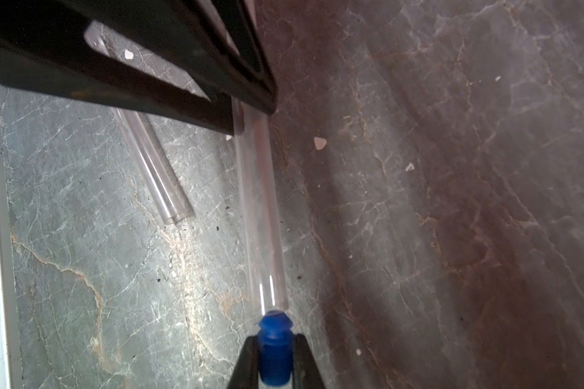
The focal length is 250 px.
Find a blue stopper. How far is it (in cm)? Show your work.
Location: (275, 337)
Edge pixels: (258, 349), (292, 349)
Size in the image = 292 − 258 = 34 px
Actual size ≈ 1.2 cm
Depth = focal length × actual size / size in the image = 250 × 1.2 / 34 = 8.8 cm
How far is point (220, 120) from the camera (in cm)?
10.4
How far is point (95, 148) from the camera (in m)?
0.183
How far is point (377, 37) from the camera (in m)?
0.173
